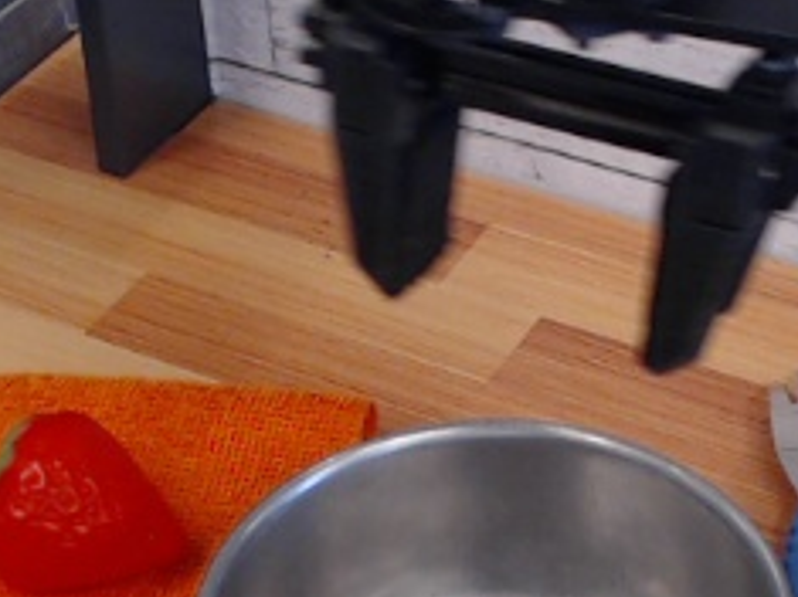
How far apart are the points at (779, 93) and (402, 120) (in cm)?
6.6
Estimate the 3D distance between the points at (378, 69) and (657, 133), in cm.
4.9
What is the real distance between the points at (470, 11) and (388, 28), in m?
0.03
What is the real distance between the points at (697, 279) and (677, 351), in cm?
1.6
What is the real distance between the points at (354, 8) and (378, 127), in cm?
2.1
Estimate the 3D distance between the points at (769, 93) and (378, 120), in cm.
6.9
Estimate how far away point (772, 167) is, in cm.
34.4
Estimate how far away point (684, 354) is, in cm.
36.6
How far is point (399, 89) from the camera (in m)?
0.36
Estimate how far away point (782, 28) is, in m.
0.33
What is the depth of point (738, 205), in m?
0.34
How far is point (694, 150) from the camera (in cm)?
34.1
